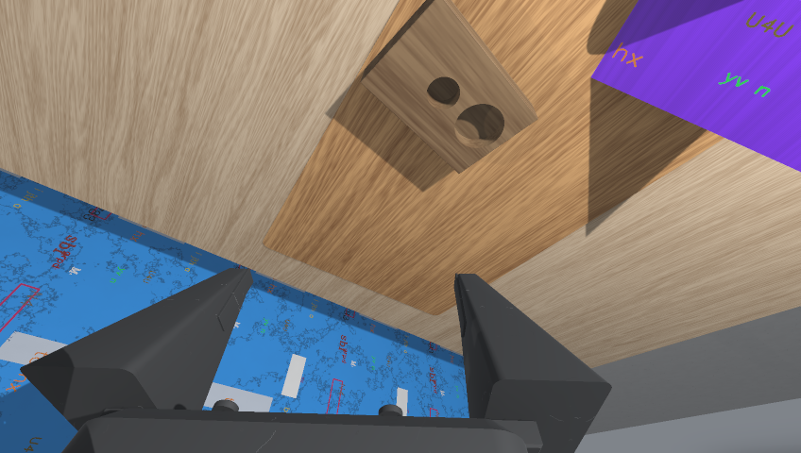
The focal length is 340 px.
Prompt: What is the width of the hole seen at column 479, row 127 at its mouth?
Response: ~4 centimeters

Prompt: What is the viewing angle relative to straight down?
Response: ~46°

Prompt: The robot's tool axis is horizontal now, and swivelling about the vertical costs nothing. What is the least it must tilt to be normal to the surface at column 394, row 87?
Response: ~90°

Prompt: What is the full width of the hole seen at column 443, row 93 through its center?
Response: ~3 centimeters

